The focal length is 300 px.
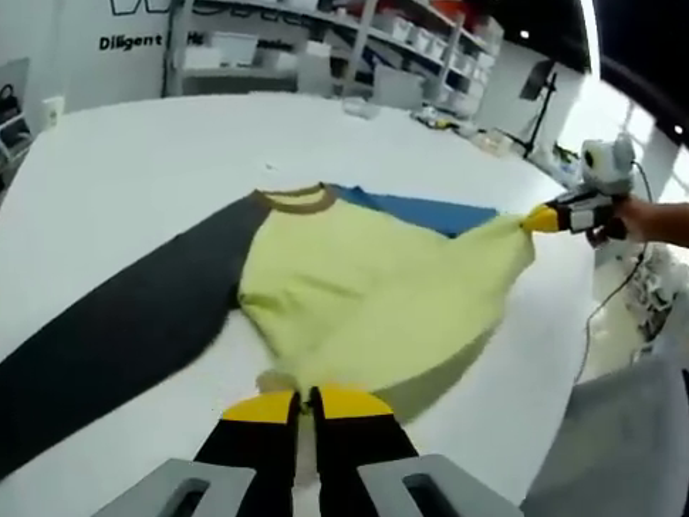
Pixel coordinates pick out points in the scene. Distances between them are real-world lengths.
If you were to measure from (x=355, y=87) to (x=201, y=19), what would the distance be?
152.2 centimetres

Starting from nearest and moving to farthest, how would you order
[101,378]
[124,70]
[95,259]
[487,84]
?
[101,378] → [95,259] → [124,70] → [487,84]

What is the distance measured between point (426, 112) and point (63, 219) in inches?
56.56

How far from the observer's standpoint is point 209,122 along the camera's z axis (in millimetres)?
620

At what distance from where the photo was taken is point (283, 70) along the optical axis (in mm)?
1981

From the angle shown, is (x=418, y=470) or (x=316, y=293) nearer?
(x=418, y=470)

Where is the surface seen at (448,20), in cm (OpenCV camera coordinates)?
(134.7, -278.2, 260.8)

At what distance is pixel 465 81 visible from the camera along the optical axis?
3.830m

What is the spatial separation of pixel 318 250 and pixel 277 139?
0.381 m

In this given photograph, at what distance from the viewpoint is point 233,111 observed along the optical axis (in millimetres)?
729

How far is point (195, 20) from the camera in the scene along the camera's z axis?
1.631m

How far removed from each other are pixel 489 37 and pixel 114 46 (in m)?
5.185

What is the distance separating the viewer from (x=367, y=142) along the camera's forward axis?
2.537ft

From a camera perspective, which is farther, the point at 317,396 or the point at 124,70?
the point at 124,70

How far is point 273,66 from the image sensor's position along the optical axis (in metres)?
1.981

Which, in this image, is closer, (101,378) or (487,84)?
(101,378)

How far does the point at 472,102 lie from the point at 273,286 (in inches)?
201.65

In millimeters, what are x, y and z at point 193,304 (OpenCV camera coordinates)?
(-136, 43, 249)

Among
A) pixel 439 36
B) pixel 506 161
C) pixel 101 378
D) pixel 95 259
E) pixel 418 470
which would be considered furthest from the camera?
pixel 439 36

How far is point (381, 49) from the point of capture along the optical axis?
3007mm

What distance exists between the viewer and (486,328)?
0.853 feet

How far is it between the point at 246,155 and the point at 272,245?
26.7 cm

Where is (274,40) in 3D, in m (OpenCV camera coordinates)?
(-0.586, -2.027, 2.215)
